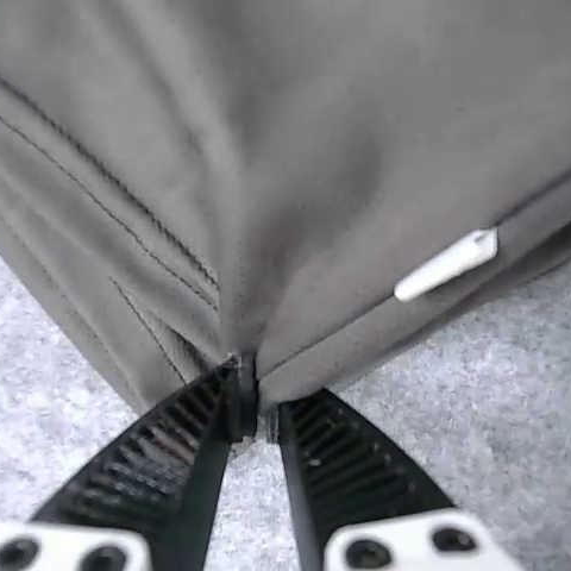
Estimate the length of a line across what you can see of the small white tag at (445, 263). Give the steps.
Actual span ≈ 2.6 cm
Edges: (394, 290), (496, 238)
Span in pixels = √((496 - 394)² + (290 - 238)²) = 114 px
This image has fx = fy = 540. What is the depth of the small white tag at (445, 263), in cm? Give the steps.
Depth = focal length × actual span / span in pixels = 540 × 2.6 / 114 = 12.3 cm
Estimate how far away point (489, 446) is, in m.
0.142
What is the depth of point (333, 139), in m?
0.134
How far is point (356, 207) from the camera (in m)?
0.135
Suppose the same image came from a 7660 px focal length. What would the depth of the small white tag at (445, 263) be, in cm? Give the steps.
Depth = focal length × actual span / span in pixels = 7660 × 2.6 / 114 = 174.7 cm
